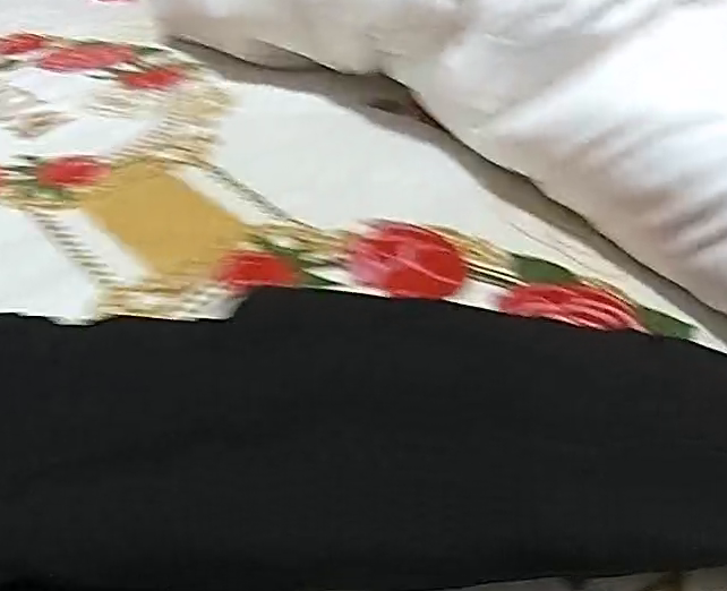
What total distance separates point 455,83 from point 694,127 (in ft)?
0.607

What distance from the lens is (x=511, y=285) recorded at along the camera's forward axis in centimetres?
47.2

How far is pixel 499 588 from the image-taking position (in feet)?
0.920

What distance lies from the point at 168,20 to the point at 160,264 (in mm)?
389

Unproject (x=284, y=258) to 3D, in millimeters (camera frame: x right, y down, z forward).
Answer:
(-52, -25, 457)

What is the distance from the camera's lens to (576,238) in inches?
20.94

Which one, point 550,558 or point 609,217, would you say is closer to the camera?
point 550,558

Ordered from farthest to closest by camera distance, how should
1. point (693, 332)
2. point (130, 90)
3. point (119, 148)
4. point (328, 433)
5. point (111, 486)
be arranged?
point (130, 90), point (119, 148), point (693, 332), point (328, 433), point (111, 486)

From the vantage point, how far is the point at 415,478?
26.6 centimetres

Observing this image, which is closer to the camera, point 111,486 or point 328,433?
point 111,486

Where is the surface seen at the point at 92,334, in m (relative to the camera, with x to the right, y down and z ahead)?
(-0.127, 0.017, 0.310)

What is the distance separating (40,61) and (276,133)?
0.329m

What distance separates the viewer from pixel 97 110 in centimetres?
60.9

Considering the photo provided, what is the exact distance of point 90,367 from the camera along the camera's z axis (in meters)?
0.291

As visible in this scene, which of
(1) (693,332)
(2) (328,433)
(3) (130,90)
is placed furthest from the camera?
(3) (130,90)

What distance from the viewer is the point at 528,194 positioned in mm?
574

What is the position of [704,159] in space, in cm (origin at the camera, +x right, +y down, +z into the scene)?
(21.9, -9.2, 40.3)

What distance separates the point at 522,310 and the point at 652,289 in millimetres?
123

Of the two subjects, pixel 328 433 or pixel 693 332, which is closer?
pixel 328 433

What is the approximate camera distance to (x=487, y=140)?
51.4 cm

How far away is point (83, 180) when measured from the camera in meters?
0.501

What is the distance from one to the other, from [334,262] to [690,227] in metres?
0.238

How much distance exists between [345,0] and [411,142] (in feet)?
0.496
